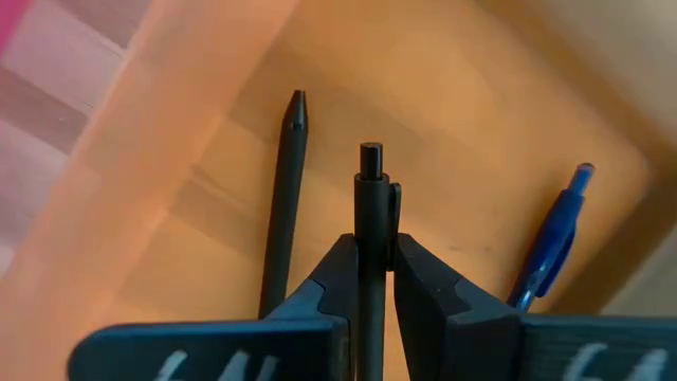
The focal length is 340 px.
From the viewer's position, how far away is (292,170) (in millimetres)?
130

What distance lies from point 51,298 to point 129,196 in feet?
0.184

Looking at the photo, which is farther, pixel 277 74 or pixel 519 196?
pixel 519 196

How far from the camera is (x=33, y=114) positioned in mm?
121

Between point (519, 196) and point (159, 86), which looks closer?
point (159, 86)

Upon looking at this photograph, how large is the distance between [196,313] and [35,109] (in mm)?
98

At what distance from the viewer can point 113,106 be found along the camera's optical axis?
124mm

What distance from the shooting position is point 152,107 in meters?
0.125

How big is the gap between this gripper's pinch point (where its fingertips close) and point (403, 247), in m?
0.015

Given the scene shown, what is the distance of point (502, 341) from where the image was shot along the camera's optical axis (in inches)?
1.76

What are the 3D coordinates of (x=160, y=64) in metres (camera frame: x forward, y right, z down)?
(0.122, -0.066, -0.046)

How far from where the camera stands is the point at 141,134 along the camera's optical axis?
0.127 metres

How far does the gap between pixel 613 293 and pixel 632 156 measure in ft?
0.201

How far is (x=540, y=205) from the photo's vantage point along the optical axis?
0.151m

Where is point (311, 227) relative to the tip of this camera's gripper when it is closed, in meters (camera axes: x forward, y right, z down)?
(0.034, -0.024, -0.004)

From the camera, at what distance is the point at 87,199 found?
5.15 inches

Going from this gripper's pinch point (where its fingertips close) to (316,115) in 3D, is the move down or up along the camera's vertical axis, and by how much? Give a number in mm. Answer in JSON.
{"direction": "up", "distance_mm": 48}

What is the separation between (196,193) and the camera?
135mm

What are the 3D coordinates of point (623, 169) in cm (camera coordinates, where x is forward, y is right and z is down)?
(15.1, 12.4, -1.0)

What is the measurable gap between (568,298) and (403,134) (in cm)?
11.3

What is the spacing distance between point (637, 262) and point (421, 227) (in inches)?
3.81

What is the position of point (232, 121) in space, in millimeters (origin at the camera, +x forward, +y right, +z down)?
(129, -42, -27)

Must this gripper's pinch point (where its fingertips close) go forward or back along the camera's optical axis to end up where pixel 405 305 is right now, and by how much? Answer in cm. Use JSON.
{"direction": "back", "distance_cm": 2.2}

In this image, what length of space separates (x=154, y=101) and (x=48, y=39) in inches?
1.50
